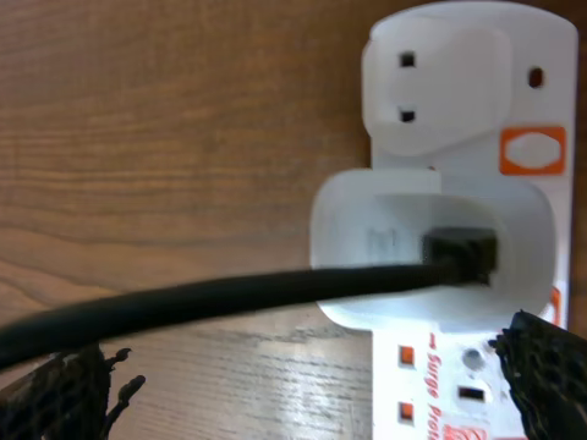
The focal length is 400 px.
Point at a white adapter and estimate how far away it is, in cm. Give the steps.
Position in the image: (470, 61)
Edges: (312, 215), (570, 225)
Size in pixels = sqrt((570 - 312)^2 + (225 - 215)^2) = 258 px
Real size: about 8.8 cm
Depth = focal length * real size / size in pixels = 400 * 8.8 / 258 = 13.6 cm
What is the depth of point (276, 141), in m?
0.186
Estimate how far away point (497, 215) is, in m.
0.103
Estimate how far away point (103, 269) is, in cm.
22.9
